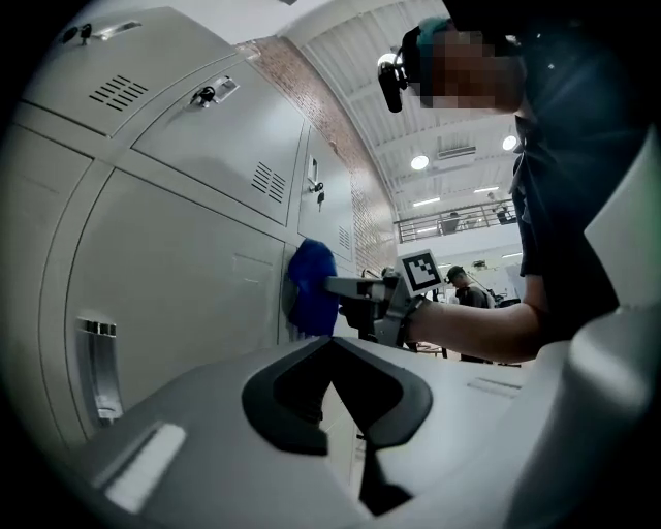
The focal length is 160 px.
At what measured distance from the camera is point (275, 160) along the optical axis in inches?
10.72

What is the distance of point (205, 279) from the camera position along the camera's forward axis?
5.86 inches

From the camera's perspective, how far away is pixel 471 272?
147.98 inches

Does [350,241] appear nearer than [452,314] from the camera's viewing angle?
No

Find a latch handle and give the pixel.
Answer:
(97, 367)

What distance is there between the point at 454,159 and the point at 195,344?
21.568 ft

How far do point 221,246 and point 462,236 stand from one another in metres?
6.174

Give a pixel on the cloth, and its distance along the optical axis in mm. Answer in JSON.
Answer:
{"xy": [308, 287], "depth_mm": 257}

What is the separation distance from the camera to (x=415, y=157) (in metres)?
3.990

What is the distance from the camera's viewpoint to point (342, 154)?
210.8cm

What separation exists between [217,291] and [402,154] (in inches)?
221.17

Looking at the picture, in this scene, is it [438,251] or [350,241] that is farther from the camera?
[438,251]

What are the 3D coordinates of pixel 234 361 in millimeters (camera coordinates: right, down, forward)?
(-51, 52, 66)

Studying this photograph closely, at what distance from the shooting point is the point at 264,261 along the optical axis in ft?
0.745

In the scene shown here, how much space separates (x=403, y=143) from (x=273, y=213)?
5337mm

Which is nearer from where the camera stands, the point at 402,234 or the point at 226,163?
the point at 226,163

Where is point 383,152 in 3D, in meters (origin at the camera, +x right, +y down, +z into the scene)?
(1.563, -3.286, 3.937)

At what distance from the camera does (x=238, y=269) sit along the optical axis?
188 mm

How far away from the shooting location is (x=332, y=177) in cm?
49.7
